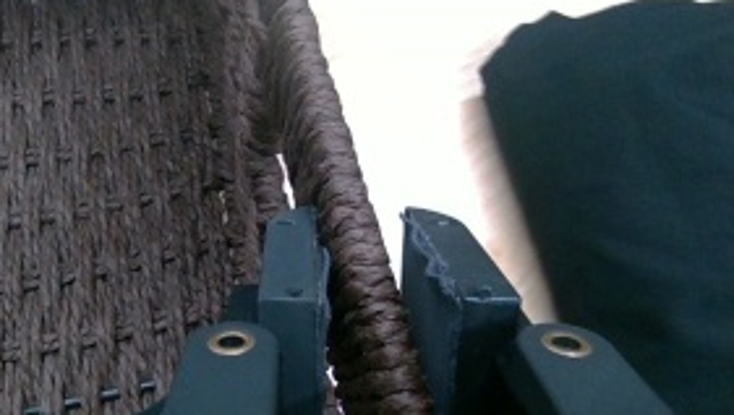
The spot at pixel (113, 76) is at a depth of 8.9in.
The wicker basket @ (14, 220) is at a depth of 7.5in.
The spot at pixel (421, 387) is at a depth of 3.5in.
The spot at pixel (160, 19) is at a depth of 9.5in.
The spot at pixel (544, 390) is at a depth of 2.6in.
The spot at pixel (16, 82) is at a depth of 8.5in.
